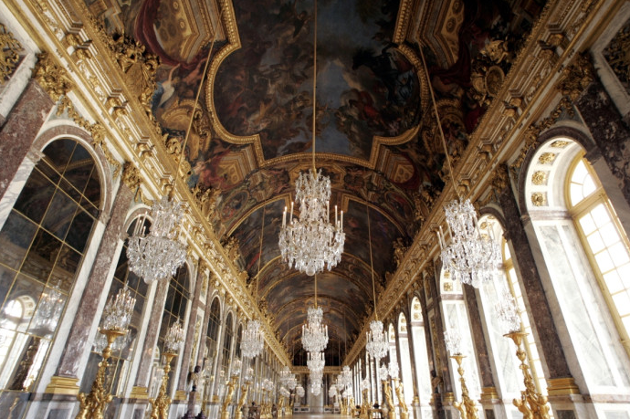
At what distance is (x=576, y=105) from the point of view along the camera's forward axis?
5.09 meters

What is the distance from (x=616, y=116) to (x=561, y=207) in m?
2.32

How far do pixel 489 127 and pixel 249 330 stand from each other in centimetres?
1022

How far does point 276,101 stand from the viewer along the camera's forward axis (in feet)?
34.4

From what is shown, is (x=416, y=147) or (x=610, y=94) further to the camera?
(x=416, y=147)

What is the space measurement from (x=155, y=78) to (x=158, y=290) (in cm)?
512

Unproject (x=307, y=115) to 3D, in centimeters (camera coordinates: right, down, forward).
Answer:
(-27, -317, 1127)

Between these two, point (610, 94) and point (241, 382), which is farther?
point (241, 382)

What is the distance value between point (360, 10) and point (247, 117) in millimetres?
4485

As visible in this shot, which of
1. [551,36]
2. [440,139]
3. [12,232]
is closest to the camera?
[12,232]

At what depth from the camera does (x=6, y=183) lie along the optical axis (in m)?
4.15

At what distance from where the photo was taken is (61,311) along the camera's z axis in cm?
519

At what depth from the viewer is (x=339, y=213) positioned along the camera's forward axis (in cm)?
1652

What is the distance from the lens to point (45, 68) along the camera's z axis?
4.79m

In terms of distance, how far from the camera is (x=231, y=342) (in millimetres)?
16251

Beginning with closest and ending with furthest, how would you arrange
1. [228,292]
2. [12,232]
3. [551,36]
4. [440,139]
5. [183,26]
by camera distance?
1. [12,232]
2. [551,36]
3. [183,26]
4. [440,139]
5. [228,292]

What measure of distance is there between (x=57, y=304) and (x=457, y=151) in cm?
897

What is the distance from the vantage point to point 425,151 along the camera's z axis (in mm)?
10376

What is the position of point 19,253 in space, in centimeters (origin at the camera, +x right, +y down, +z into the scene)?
(-398, 59, 446)

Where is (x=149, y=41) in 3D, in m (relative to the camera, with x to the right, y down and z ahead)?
(-3.52, -3.57, 7.04)

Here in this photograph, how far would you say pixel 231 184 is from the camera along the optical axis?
12503 millimetres

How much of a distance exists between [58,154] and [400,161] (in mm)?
9484

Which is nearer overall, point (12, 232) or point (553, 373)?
point (12, 232)
